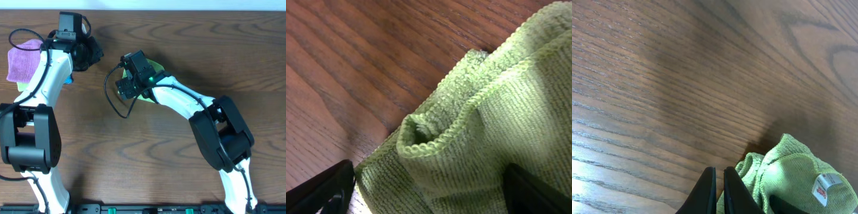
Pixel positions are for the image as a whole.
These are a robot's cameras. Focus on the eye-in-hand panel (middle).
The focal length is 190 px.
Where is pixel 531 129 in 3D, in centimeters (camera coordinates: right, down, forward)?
(4.8, 1.1, 9.0)

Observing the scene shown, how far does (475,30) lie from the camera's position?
117 millimetres

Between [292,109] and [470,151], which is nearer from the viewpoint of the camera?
[470,151]

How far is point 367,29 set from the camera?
12.6 centimetres

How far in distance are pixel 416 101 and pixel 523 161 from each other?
66mm

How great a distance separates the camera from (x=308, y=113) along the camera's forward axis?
0.127 metres

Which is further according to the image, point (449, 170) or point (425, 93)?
point (425, 93)

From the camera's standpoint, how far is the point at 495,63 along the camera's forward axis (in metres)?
0.091

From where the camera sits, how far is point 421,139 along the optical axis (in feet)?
0.306

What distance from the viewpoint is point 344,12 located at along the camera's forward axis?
0.426 feet

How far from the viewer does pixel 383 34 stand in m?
0.124

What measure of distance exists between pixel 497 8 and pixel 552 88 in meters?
0.062

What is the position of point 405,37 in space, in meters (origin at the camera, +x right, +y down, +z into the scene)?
(-0.015, -0.045, 0.122)

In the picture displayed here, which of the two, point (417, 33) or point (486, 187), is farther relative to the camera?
point (417, 33)

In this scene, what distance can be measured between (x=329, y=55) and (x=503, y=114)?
0.115m

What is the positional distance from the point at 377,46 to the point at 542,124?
104mm

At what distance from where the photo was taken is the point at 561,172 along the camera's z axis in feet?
0.291
